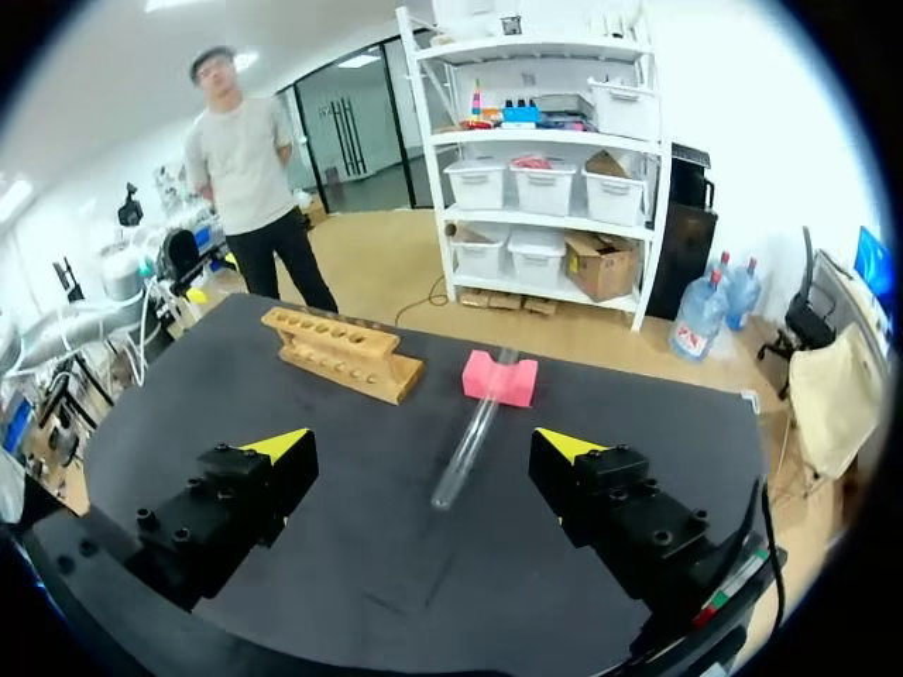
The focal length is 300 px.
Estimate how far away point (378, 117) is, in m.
2.945
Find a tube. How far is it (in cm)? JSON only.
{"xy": [453, 480], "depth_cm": 27.1}
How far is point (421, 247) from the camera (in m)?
2.583
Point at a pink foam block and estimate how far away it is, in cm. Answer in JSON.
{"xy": [515, 387], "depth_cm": 31.4}
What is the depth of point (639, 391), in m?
0.308
